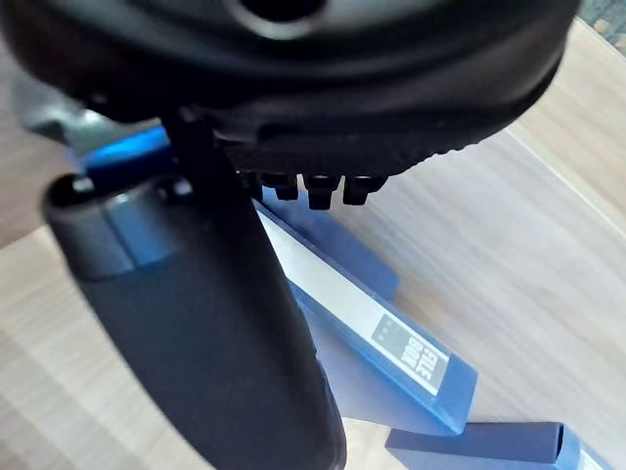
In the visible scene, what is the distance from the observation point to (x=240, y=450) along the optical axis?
0.066 metres

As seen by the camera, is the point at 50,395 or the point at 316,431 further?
the point at 50,395

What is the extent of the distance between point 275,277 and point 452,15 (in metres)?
0.054

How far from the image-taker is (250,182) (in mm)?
119

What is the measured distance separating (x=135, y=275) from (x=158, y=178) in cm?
1.5

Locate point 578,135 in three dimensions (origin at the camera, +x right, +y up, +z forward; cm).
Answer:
(13.9, 5.5, 15.7)

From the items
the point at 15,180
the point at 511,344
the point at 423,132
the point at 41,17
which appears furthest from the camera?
the point at 15,180

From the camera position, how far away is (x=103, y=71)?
0.045 metres

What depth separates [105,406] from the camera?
11.62 inches

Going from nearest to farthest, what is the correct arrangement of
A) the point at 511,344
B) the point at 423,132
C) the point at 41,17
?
the point at 41,17 → the point at 423,132 → the point at 511,344

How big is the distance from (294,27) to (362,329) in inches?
5.61

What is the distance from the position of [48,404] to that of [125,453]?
0.291ft

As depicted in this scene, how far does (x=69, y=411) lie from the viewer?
285mm

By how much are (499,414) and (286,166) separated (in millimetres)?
341

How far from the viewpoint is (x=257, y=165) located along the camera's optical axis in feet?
0.256

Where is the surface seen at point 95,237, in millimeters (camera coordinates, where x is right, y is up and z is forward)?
(-32, 0, 43)

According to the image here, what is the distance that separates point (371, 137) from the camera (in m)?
0.063

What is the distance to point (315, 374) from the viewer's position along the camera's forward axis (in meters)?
0.075

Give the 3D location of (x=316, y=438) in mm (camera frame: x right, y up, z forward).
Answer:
(-1, -50, 73)

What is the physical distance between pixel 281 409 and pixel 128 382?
332mm

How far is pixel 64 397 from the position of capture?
0.287m

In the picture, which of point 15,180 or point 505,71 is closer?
point 505,71

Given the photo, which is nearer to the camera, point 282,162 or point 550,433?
point 282,162
